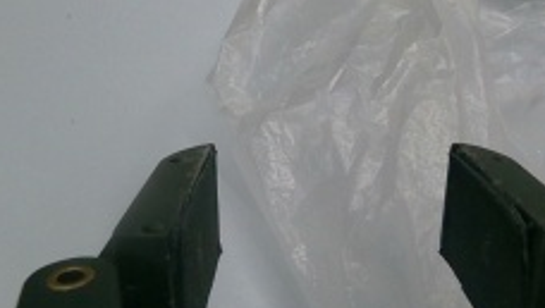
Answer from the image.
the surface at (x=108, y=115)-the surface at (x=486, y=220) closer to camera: The surface at (x=486, y=220)
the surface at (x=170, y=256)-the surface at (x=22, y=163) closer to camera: The surface at (x=170, y=256)
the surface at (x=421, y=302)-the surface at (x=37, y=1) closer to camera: The surface at (x=421, y=302)
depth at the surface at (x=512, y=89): 18.8 centimeters
